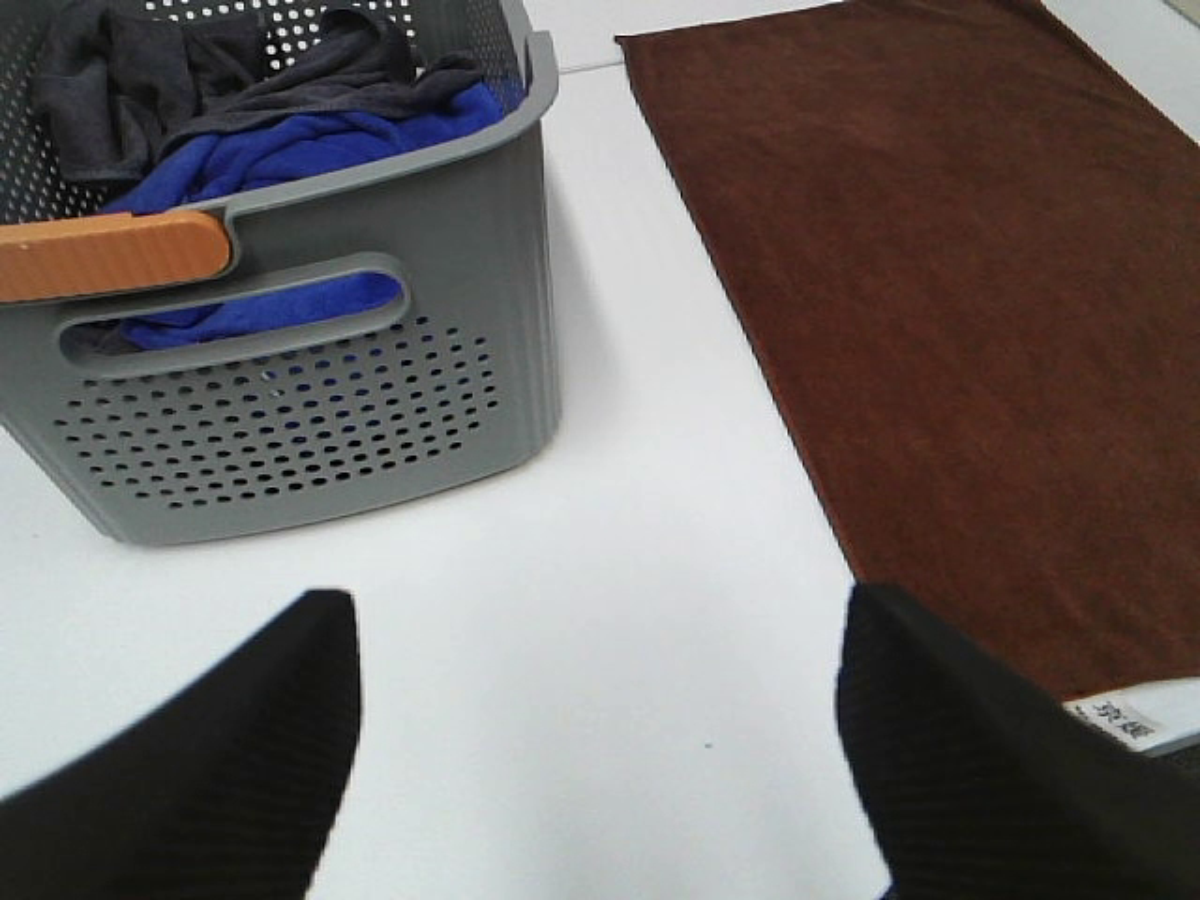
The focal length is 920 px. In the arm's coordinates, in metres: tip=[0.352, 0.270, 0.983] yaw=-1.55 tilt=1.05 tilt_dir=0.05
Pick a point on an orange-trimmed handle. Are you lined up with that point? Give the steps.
Orange-trimmed handle: at (113, 252)
Where the gripper would land if it went straight down: below the picture
Error right in the picture ~ -0.151 m
Error up in the picture ~ 0.172 m
Picture right, in the arm's axes = (cos(yaw), sin(yaw)) = (cos(-1.55), sin(-1.55)) = (0.021, -1.000)
Picture up, in the arm's axes = (-sin(yaw), cos(yaw)) = (1.000, 0.021)
Move = error right * picture right + error up * picture up = -0.151 * (0.021, -1.000) + 0.172 * (1.000, 0.021) = (0.169, 0.155) m
Target = tip + move = (0.352, 0.270) + (0.169, 0.155) = (0.521, 0.425) m
Distance to move = sqrt(0.169**2 + 0.155**2) = 0.229 m
Lined up (within 0.02 m)? 0.229 >= 0.02, so no
